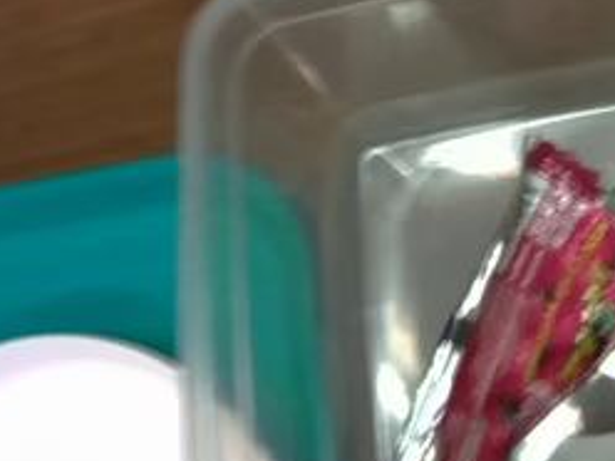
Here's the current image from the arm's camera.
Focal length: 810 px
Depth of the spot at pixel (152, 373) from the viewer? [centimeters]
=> about 28.8 cm
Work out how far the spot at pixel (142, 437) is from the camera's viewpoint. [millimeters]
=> about 293 mm
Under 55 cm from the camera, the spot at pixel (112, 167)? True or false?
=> true
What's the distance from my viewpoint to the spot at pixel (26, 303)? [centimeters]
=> about 32.6 cm
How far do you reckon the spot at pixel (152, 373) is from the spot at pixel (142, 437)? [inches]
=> about 1.0 in
